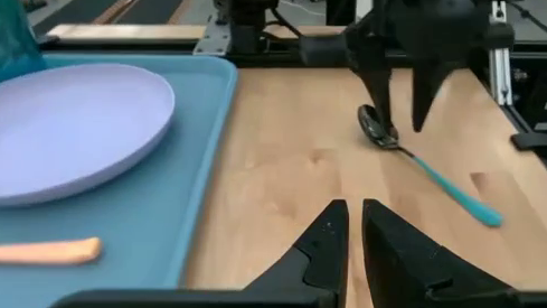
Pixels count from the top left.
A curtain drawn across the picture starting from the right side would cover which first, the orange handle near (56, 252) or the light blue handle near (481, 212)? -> the light blue handle
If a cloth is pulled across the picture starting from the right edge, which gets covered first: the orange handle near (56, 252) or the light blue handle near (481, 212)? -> the light blue handle
